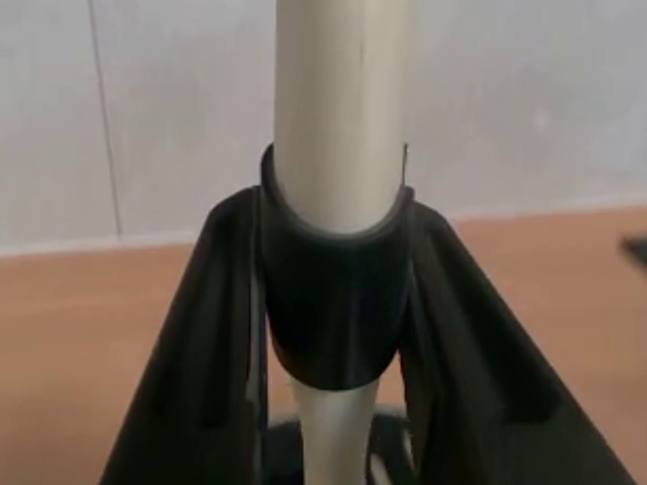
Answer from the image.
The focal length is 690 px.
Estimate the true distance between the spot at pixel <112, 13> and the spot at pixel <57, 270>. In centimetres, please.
23.2 centimetres
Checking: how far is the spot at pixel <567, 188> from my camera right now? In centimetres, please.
79.1 centimetres
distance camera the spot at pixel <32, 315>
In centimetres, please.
55.2 centimetres
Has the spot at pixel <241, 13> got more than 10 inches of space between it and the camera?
yep
